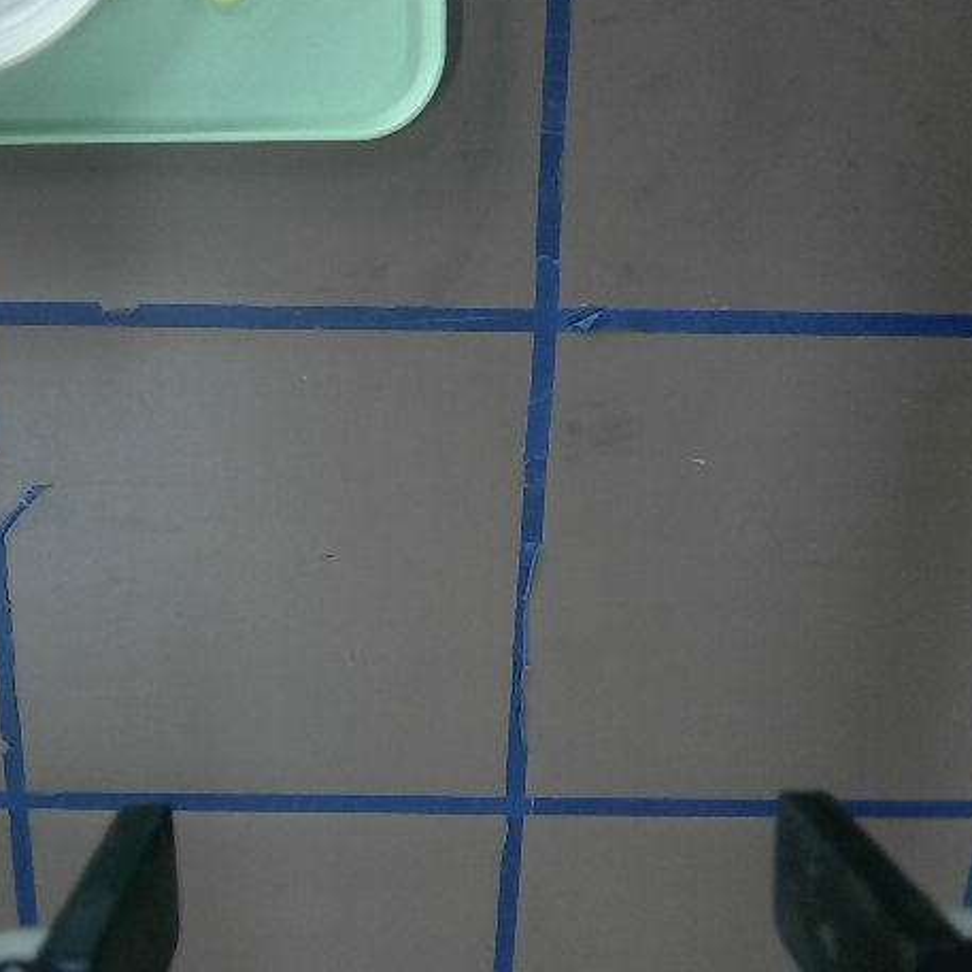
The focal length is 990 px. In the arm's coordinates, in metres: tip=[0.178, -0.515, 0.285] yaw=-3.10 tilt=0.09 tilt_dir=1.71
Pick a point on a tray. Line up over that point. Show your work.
Tray: at (332, 47)
Going straight down, the gripper lands at: (421, 474)
Gap right in the image ≈ -0.032 m
Gap up in the image ≈ 0.176 m
Image right, in the arm's axes = (cos(yaw), sin(yaw)) = (cos(-3.10), sin(-3.10)) = (-0.999, -0.042)
Image up, in the arm's axes = (-sin(yaw), cos(yaw)) = (0.042, -0.999)
Move = gap right × image right + gap up × image up = -0.032 × (-0.999, -0.042) + 0.176 × (0.042, -0.999) = (0.039, -0.174) m
Target = tip + move = (0.178, -0.515) + (0.039, -0.174) = (0.217, -0.689) m
Distance to move = √(0.039² + (-0.174)²) = 0.178 m
Lined up before the move (within 0.02 m)? 0.178 ≥ 0.02, so no
